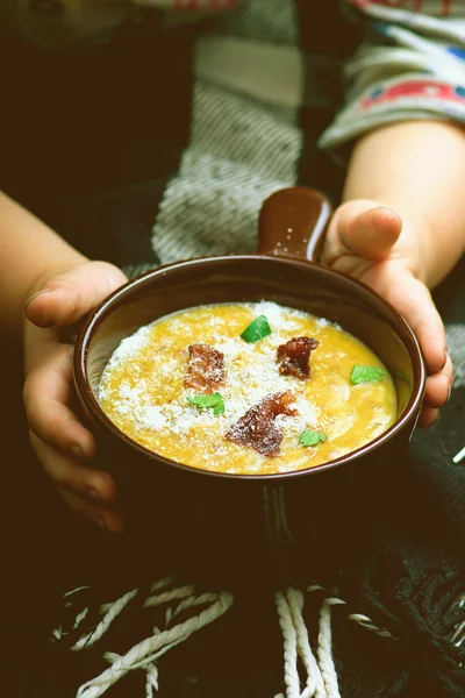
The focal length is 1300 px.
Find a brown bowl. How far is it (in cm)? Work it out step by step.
Location: (224, 498)
Endpoints: (193, 575), (312, 191)
Apparent size = √((312 − 193)² + (575 − 191)²) = 402 px
Physical size ≈ 15.1 cm
Depth = focal length × physical size ÷ apparent size = 1300 × 15.1 ÷ 402 = 48.8 cm
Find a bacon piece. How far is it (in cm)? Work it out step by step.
Location: (263, 425)
Endpoints: (244, 444), (291, 393)
Apparent size = √((291 − 244)² + (444 − 393)²) = 69 px
Physical size ≈ 2.6 cm
Depth = focal length × physical size ÷ apparent size = 1300 × 2.6 ÷ 69 = 49.0 cm
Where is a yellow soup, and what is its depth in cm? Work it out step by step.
Location: (245, 390)
Endpoints: (101, 383), (394, 397)
Apparent size = √((394 − 101)² + (397 − 383)²) = 293 px
Physical size ≈ 11.7 cm
Depth = focal length × physical size ÷ apparent size = 1300 × 11.7 ÷ 293 = 51.9 cm
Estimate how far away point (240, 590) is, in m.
0.504
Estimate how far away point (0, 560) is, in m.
0.521
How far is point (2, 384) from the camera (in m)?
0.616
